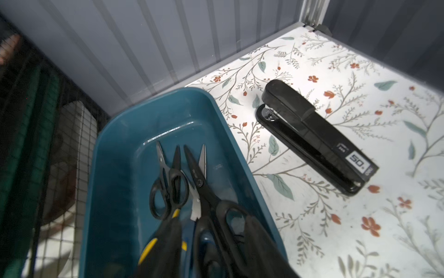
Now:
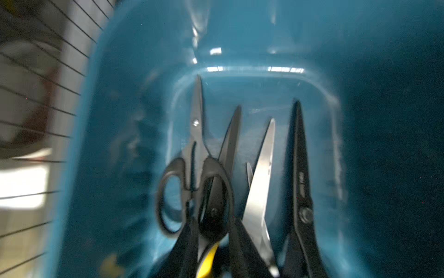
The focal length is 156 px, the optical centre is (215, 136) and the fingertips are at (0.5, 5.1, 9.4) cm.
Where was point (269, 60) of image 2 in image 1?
[176, 124]
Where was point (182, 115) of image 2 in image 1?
[140, 166]
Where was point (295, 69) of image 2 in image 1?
[189, 123]
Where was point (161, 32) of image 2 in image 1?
[124, 135]
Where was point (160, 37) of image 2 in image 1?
[124, 137]
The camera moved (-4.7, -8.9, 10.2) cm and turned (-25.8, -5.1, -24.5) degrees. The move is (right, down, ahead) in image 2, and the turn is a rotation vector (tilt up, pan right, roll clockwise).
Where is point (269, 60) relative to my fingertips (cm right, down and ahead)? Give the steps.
In image 1: (176, 124)
Lens distortion: small
Without the rotation = (176, 124) rotated by (25.8, 5.1, 24.5) degrees = (211, 33)
Shift in x = 211 - 269 = -58 px
Pixels from centre = 211 - 215 = -4 px
Depth = (focal length × move right - pixels from centre × move ahead) / shift = (156 × (-4.7) - (-4) × 10.2) / (-58) = (-733.2 - (-40.8)) / (-58) = -692.4 / (-58) = 11.9 cm
Right of the camera ≈ 4.2 cm
Down from the camera ≈ -5.4 cm
Offset = (right, down, depth) - fingertips = (4.2, -5.4, 11.9) - (0.5, 5.1, 9.4) = (3.7, -10.5, 2.5) cm
Between the fingers? no
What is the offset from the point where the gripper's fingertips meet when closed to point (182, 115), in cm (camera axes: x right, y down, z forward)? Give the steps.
In image 1: (140, 166)
Lens distortion: small, but non-square pixels can throw off triangulation
Estimated depth ≈ 12.5 cm
Right of the camera = (x - centre x) × depth / focal length = (182 - 215) × 12.5 / 156 = -2.6 cm
Down from the camera = (y - centre y) × depth / focal length = (115 - 136) × 12.5 / 156 = -1.7 cm
Offset = (right, down, depth) - fingertips = (-2.6, -1.7, 12.5) - (0.5, 5.1, 9.4) = (-3.1, -6.8, 3.1) cm
Between the fingers? no
